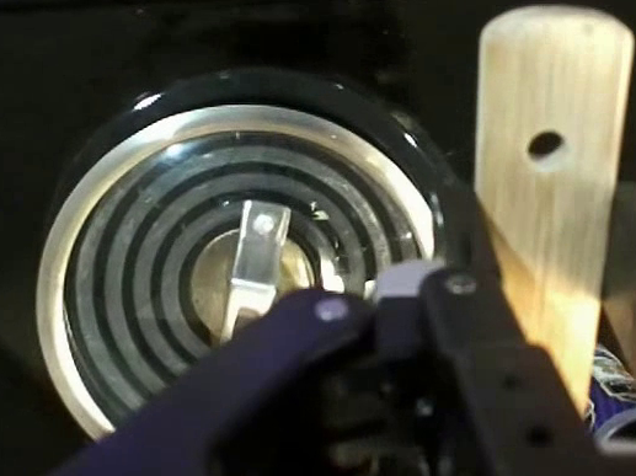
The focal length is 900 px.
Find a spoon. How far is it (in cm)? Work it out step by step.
Pixel: (557, 100)
Opposite edges: (476, 194), (610, 211)
Span in pixels = sqrt((610 - 476)^2 + (211 - 194)^2) = 135 px
Real span ≈ 2.5 cm
Distance from the camera = focal length * real span / span in pixels = 900 * 2.5 / 135 = 16.7 cm
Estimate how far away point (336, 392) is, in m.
0.115
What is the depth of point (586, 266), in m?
0.170
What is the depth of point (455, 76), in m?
0.399
